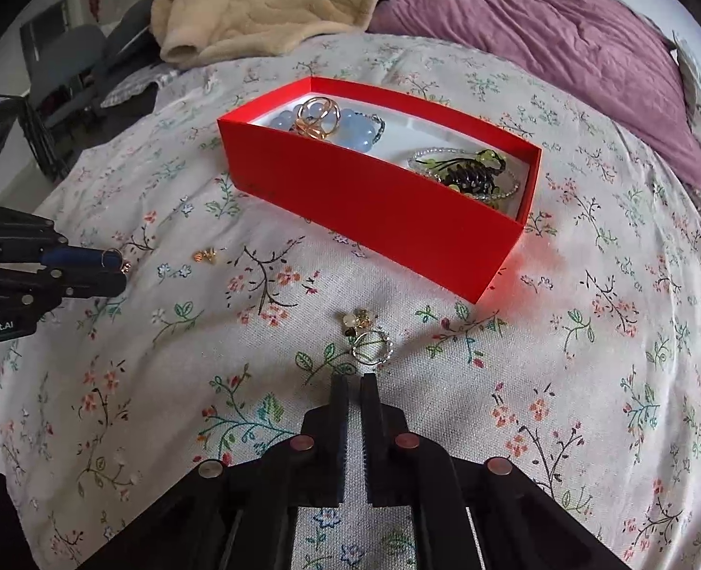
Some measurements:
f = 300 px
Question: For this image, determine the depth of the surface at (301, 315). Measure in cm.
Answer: 13.5 cm

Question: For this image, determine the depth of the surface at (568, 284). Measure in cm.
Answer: 14.4 cm

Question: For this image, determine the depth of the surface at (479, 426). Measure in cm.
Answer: 10.3 cm

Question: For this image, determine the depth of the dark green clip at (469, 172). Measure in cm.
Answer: 12.8 cm

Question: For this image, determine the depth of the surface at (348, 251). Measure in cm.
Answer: 15.5 cm

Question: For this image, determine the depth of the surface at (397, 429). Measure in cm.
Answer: 8.3 cm

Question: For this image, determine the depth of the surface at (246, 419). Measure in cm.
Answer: 10.9 cm

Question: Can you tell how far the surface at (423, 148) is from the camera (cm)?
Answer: 16.4 cm

